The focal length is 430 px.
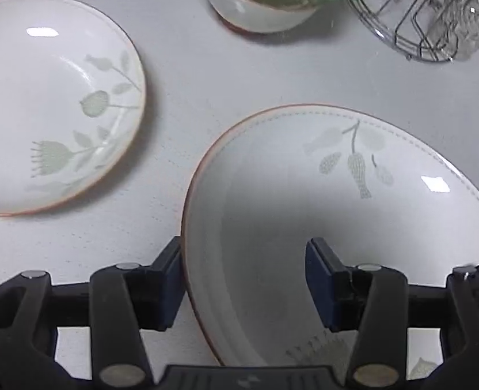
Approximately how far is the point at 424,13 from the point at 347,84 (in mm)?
202

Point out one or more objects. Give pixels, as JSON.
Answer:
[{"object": "white leaf-patterned plate", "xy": [344, 212]}, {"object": "wire glass stand", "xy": [430, 4]}]

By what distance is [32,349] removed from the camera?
0.066 m

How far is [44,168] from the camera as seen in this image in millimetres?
273

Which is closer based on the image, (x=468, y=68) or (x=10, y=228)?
(x=10, y=228)

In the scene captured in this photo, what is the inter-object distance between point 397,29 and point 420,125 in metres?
0.121

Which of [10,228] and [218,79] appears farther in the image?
[218,79]

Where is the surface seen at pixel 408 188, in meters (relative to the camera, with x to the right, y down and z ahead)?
(0.087, -0.002, 0.213)

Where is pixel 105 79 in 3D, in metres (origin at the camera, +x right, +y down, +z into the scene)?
(-0.099, -0.084, 0.300)

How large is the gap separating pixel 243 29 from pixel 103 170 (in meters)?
0.195

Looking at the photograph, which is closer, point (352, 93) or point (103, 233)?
point (103, 233)

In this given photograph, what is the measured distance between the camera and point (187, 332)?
258 millimetres

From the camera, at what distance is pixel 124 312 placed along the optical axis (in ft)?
0.275

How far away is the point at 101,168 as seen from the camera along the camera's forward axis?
260 millimetres

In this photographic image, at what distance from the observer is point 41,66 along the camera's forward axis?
0.300 metres

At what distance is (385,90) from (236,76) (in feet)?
0.503

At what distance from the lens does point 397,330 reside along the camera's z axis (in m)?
0.076

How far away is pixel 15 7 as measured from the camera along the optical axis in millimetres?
279
